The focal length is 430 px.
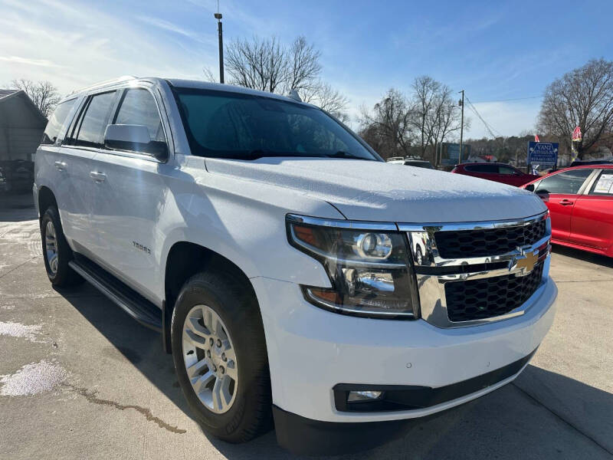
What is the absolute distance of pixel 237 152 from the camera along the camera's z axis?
262 centimetres

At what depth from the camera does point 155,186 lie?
98.6 inches

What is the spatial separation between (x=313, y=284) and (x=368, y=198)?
16.1 inches

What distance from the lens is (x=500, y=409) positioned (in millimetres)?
2617

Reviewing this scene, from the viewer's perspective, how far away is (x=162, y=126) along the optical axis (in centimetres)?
268

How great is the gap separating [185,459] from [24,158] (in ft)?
86.1

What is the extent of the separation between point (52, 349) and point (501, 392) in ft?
10.7

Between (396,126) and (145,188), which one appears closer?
(145,188)

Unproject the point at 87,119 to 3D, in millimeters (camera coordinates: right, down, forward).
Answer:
(-1951, -988, 3805)

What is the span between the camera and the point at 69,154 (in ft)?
12.4

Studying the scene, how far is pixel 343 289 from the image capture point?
1.60 m

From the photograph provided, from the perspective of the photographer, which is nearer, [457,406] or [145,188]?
[457,406]

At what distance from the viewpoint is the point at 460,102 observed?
5216 centimetres

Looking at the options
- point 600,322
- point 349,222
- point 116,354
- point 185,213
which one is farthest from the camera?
point 600,322

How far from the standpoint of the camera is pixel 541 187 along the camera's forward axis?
7.61m

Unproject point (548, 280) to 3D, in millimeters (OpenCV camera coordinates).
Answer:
(1377, 286, 2430)

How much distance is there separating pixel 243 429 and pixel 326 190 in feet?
3.77

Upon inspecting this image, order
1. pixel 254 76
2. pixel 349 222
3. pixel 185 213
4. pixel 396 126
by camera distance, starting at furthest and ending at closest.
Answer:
1. pixel 396 126
2. pixel 254 76
3. pixel 185 213
4. pixel 349 222

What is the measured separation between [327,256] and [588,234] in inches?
253

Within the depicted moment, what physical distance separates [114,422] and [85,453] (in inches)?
10.2

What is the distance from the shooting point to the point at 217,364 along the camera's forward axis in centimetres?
212

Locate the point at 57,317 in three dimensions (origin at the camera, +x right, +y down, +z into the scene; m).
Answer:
(-2.27, 0.79, 3.88)

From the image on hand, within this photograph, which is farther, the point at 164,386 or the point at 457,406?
the point at 164,386
